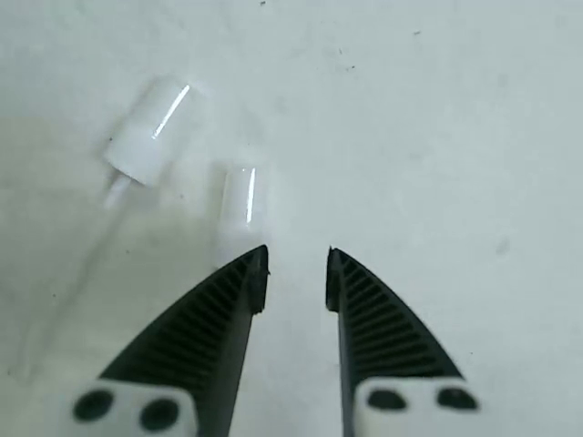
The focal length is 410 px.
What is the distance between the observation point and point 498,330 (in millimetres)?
193

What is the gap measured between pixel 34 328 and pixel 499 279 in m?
0.209

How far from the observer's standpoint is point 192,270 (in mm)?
181

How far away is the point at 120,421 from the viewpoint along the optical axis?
0.230 feet

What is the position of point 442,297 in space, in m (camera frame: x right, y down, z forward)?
(0.066, 0.036, 0.190)

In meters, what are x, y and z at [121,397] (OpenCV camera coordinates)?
(-0.032, 0.032, 0.075)

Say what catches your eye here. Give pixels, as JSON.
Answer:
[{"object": "small clear cap", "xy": [239, 196]}]

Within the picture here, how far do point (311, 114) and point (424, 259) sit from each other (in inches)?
3.25

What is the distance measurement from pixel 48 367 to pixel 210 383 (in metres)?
0.136

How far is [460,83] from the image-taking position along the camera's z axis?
183 millimetres

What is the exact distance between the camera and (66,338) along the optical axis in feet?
0.591

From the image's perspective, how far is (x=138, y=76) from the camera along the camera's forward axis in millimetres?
172

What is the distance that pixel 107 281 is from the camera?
17.9 centimetres

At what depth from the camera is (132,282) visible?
180 mm

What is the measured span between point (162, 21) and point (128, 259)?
3.99 inches
